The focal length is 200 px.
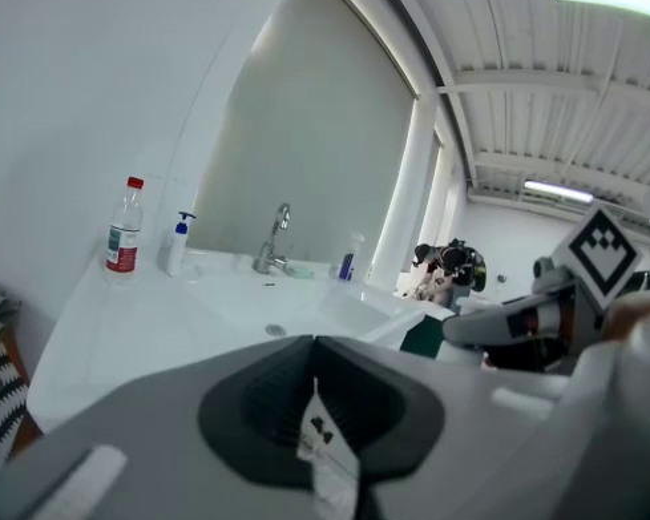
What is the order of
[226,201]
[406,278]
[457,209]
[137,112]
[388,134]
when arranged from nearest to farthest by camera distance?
[137,112], [226,201], [388,134], [406,278], [457,209]

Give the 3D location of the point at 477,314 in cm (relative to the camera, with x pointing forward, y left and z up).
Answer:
(14.8, -12.9, -4.8)

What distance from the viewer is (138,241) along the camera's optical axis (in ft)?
1.39

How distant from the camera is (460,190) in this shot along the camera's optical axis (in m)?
3.01

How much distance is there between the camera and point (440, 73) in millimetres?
1248

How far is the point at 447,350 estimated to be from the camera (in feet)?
0.56

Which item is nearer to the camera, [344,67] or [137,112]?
[137,112]

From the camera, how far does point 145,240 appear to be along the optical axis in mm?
435

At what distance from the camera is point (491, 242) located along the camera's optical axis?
11.609 feet

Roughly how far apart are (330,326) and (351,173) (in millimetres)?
980

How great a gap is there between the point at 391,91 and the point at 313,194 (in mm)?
1172

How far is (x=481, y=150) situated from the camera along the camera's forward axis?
8.242ft

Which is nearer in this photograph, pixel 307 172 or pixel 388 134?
pixel 307 172

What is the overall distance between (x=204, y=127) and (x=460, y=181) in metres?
3.68

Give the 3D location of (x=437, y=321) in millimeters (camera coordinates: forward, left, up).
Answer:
(1227, -738, -410)

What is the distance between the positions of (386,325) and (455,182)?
3382 mm

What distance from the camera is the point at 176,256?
43.6 centimetres

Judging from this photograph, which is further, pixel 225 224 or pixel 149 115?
pixel 225 224

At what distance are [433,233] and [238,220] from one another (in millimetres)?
2417

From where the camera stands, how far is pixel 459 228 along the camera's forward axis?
362.1 centimetres

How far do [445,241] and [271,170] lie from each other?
9.936 ft

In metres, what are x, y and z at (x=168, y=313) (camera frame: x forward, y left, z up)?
(0.283, 0.264, -0.098)

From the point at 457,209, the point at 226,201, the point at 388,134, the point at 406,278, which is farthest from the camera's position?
the point at 457,209
